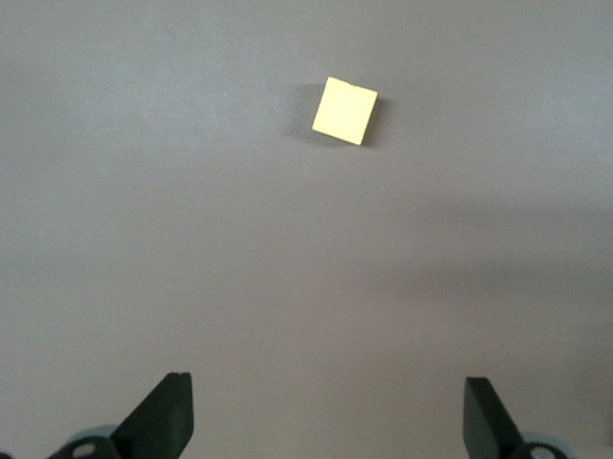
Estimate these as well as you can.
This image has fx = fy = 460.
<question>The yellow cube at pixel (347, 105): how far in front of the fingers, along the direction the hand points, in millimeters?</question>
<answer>Around 382 mm to go.</answer>
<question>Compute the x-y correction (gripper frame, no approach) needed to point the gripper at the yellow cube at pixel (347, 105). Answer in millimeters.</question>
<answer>Move 2 mm to the left and 168 mm up.</answer>
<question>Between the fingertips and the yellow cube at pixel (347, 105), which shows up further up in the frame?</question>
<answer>The yellow cube at pixel (347, 105) is further up in the frame.</answer>
